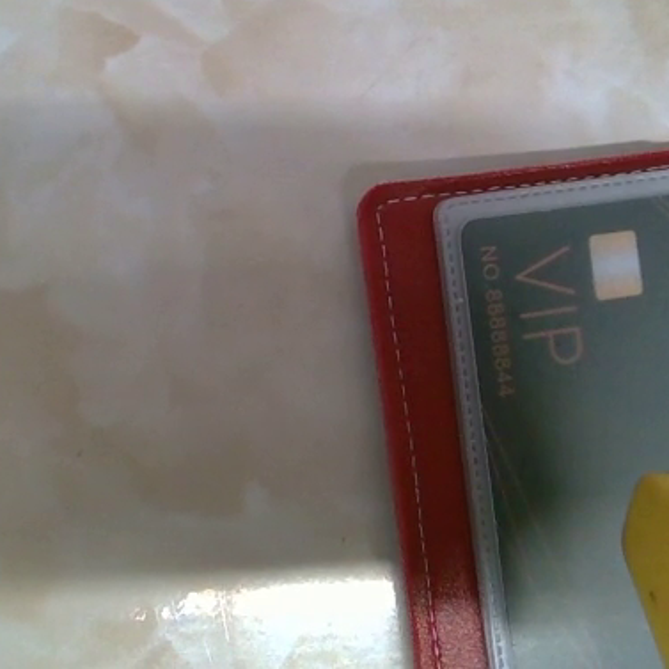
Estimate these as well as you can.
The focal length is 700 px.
Along the direction of approach, how far does the red card holder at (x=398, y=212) lie ahead of the tips? I need it in mm. Answer in JSON.
Answer:
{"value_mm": 43}
Horizontal and vertical move so the jaws point at the red card holder? I need it in mm. Answer in JSON. Positive means right and down.
Answer:
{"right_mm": 20, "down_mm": -24}
How far off are the gripper fingertips from the small red stitched folding wallet? I need it in mm. Answer in JSON.
Answer:
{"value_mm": 63}
